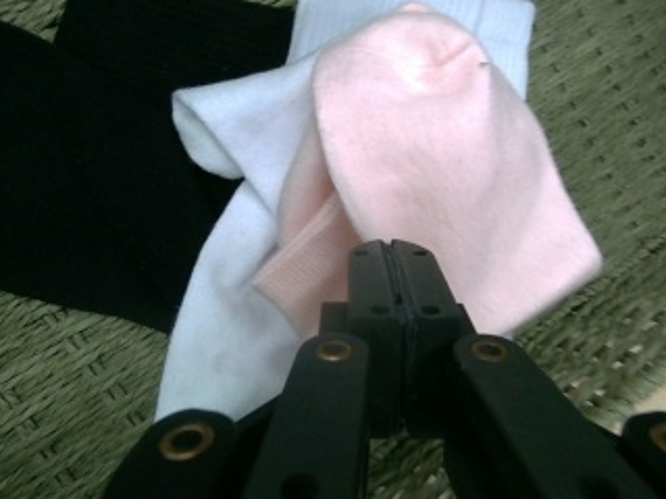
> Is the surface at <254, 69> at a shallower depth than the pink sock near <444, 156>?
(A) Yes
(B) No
(B) No
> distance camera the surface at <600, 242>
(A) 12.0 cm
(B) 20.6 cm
(B) 20.6 cm
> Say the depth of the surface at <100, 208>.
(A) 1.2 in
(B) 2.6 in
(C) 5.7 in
(C) 5.7 in
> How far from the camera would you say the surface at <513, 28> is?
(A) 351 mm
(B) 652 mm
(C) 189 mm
(C) 189 mm
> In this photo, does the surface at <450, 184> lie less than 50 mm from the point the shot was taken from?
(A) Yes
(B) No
(B) No
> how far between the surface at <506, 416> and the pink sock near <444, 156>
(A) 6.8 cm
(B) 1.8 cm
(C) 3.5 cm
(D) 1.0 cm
(A) 6.8 cm
